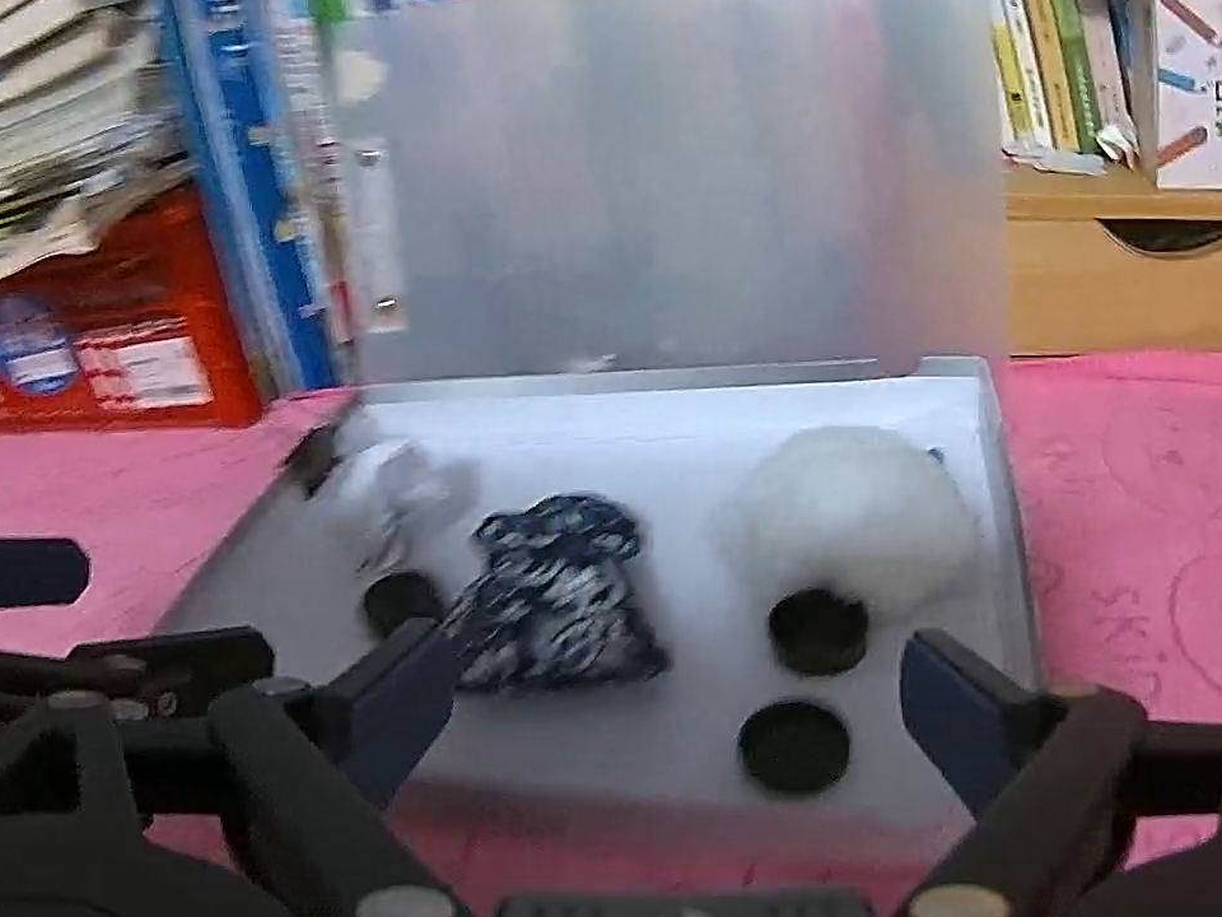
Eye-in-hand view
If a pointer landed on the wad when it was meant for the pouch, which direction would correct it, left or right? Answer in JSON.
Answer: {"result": "left"}
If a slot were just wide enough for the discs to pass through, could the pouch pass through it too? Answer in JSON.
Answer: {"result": "no"}
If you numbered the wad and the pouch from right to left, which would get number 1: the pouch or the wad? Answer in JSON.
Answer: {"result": "the wad"}
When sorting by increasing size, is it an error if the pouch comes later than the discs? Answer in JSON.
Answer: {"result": "no"}
